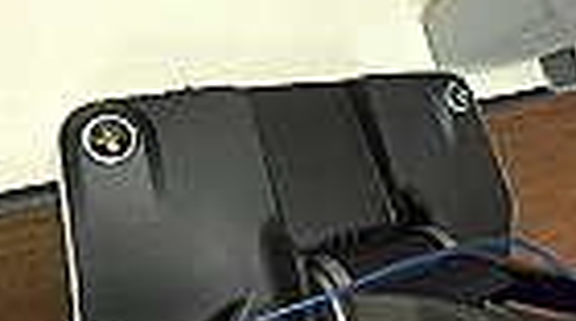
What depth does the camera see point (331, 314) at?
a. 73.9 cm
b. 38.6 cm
b.
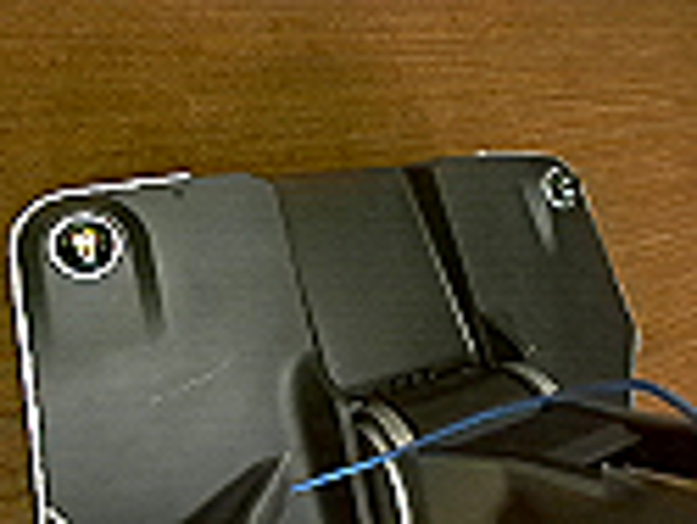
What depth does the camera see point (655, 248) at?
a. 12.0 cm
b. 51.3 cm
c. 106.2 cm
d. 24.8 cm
c.
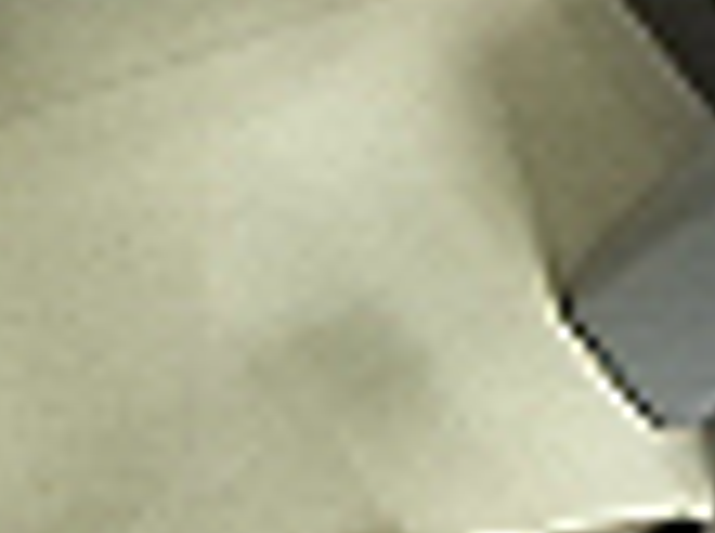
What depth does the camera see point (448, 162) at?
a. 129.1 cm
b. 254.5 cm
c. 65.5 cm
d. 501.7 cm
a.
